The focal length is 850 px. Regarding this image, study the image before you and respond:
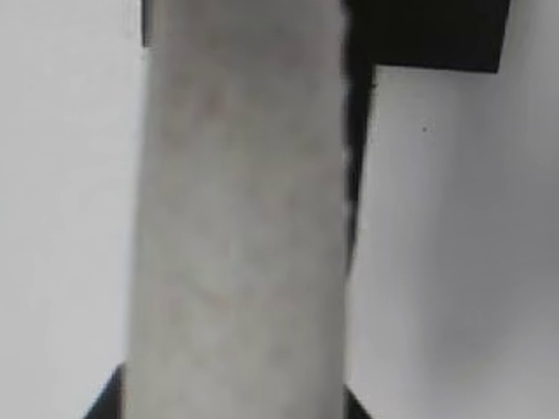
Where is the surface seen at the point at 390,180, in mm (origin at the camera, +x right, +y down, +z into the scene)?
(26, -7, 206)

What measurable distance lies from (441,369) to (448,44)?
85 millimetres

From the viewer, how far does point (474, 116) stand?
0.20 metres

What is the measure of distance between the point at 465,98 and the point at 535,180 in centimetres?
2.6

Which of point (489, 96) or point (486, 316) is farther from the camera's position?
point (486, 316)

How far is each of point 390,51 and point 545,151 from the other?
0.04 meters

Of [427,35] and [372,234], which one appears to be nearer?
[427,35]

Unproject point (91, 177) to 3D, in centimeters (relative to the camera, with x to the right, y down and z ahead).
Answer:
(-4.7, -0.8, 21.3)

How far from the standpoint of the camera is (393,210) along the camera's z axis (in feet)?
0.69

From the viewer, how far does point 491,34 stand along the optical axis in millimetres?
188

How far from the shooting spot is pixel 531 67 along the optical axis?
19.3cm

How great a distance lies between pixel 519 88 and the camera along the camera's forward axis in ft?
0.64

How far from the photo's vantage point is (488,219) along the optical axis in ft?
0.68

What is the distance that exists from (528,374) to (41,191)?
13.3cm

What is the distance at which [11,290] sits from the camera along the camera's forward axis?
228mm

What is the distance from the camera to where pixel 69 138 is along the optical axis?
0.689 feet
